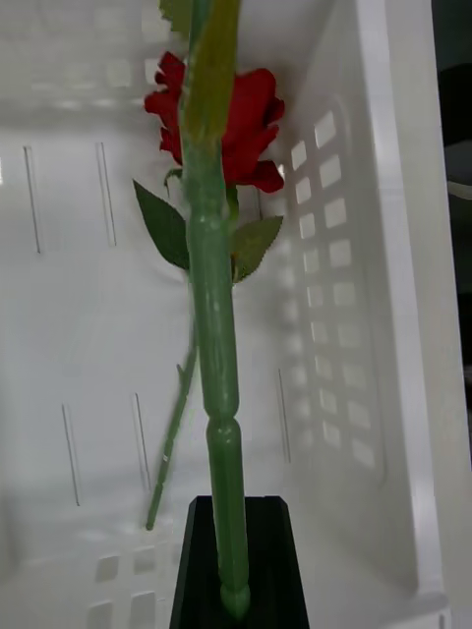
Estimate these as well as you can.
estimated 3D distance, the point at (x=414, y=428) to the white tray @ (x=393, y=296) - 2.8 inches.
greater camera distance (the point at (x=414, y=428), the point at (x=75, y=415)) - The point at (x=75, y=415).
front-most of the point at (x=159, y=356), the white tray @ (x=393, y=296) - The white tray @ (x=393, y=296).
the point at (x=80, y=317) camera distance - 10.5 inches.
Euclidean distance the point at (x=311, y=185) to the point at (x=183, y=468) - 8.6 inches.
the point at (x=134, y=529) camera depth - 10.8 inches.
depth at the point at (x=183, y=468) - 11.1 inches.
